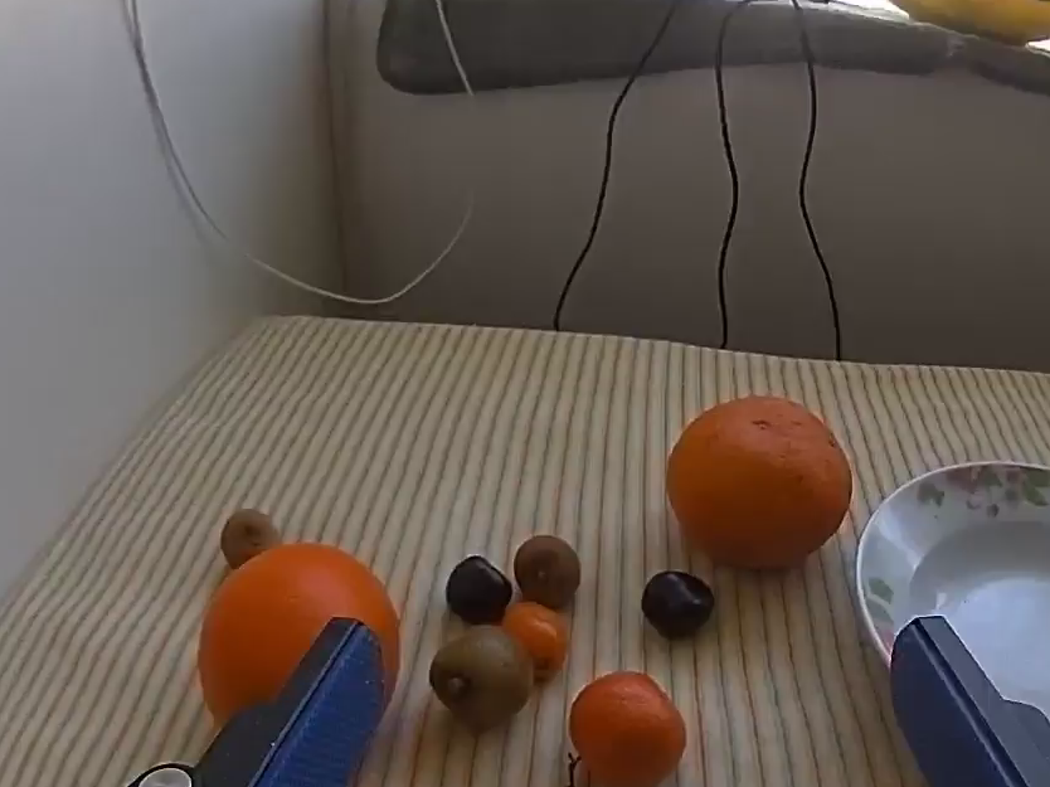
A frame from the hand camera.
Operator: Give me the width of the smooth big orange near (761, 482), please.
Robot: 71 millimeters
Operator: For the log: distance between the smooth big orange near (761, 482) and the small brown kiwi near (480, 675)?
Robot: 121 millimeters
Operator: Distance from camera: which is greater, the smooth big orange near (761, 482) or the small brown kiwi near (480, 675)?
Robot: The smooth big orange
